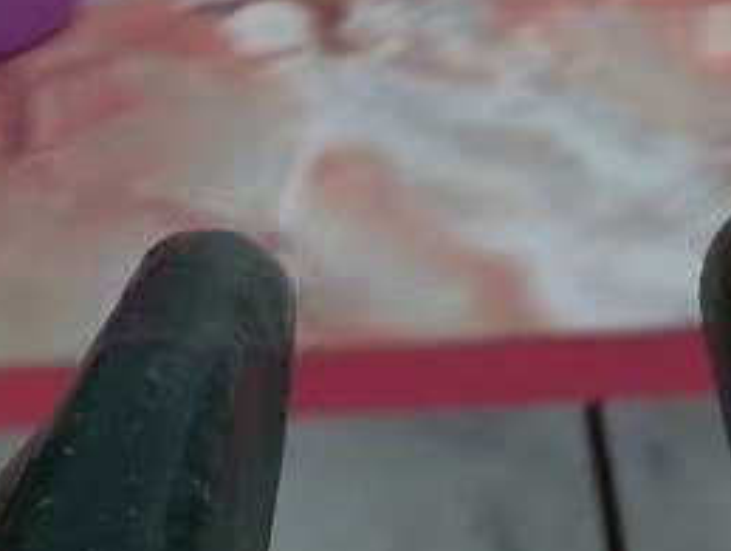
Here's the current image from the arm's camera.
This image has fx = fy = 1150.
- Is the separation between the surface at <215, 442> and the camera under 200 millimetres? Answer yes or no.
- Yes
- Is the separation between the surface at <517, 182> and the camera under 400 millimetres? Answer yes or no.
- Yes
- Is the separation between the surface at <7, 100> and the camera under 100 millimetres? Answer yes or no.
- No
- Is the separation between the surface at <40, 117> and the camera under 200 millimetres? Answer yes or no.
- No
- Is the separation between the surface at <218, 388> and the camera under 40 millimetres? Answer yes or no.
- No
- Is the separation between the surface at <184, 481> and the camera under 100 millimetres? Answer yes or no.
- Yes
